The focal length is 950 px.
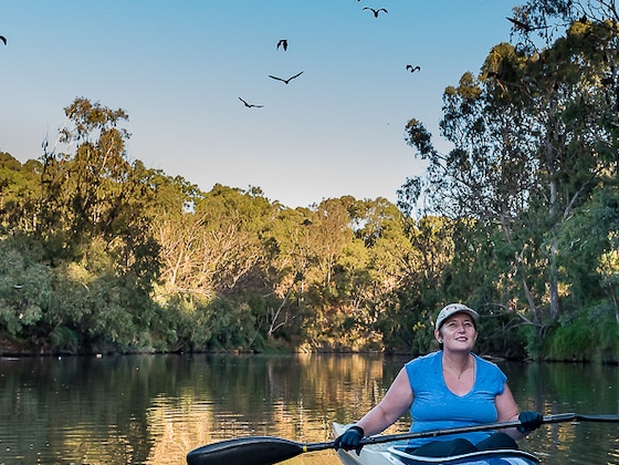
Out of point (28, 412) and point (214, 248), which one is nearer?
point (28, 412)

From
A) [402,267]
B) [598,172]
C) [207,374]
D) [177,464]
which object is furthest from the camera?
[402,267]

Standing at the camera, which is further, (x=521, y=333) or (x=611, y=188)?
(x=521, y=333)

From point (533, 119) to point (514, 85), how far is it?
3.01m

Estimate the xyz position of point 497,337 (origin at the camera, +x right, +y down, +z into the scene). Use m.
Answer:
(8.49, 4.71, 43.32)

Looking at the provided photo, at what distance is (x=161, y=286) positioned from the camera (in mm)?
53671

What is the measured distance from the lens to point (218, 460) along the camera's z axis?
759 centimetres

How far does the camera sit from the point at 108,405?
620 inches

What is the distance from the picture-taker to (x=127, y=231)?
1947 inches

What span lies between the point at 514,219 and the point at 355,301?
29.2 m

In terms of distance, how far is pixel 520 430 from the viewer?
7052 millimetres

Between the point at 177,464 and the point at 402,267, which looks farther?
the point at 402,267

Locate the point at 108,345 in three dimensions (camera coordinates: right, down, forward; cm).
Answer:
(-987, 557, 4647)

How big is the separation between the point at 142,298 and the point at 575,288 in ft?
68.2

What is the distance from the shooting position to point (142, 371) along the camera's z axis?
2946 cm

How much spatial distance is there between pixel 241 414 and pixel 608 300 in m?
27.6

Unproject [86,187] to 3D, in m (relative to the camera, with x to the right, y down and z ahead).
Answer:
(-12.05, -2.43, 51.27)

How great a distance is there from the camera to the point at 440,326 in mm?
7039

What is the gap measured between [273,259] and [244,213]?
8.74 metres

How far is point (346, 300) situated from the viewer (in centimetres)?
7076

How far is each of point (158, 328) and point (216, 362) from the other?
38.1ft

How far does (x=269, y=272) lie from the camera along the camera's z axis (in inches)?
2602

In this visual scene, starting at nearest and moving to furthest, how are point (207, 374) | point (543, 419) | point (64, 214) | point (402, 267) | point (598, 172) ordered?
point (543, 419), point (207, 374), point (598, 172), point (64, 214), point (402, 267)
